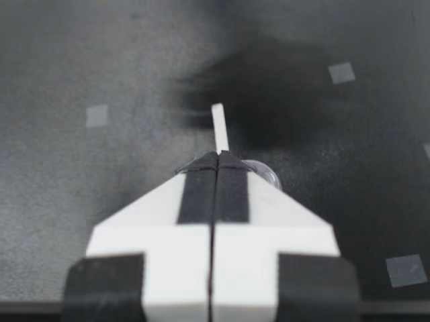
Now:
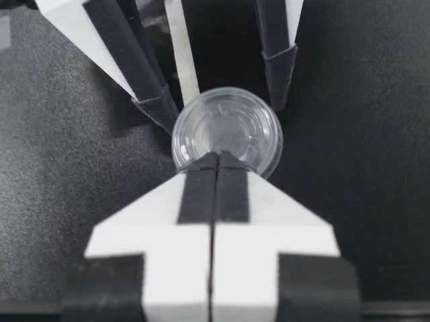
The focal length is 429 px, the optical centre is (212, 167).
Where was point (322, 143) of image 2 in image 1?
[307, 199]
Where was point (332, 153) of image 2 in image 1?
[313, 205]
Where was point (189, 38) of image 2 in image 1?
[225, 127]
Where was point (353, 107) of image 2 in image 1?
[327, 178]
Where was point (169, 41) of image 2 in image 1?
[213, 128]
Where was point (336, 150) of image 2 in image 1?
[315, 204]
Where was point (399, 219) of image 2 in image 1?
[352, 248]
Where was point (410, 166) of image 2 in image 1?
[360, 216]
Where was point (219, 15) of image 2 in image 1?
[246, 115]
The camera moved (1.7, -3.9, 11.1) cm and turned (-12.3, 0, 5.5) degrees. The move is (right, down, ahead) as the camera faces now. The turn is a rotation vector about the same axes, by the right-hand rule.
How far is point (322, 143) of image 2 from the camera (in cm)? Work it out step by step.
Same point in image 1: (307, 199)
Lens distortion: small
Corrected for the turn = (307, 199) rotated by (12.3, 0, -5.5) degrees = (306, 97)
Disparity in y = 97 - 143 = -46 px
Pixels from centre = 97 - 167 = -70 px
Depth = (focal length * move down - pixels from centre * move ahead) / disparity = (429 * (-3.9) - (-70) * 11.1) / (-46) = (-1673.1 - (-777)) / (-46) = -896.1 / (-46) = 19.5 cm
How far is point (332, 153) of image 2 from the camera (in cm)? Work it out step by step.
Same point in image 1: (313, 205)
Lens distortion: small
Corrected for the turn = (313, 205) rotated by (12.3, 0, -5.5) degrees = (312, 103)
Disparity in y = 103 - 153 = -50 px
Pixels from centre = 103 - 167 = -64 px
Depth = (focal length * move down - pixels from centre * move ahead) / disparity = (429 * (-3.9) - (-64) * 11.1) / (-50) = (-1673.1 - (-710.4)) / (-50) = -962.7 / (-50) = 19.3 cm
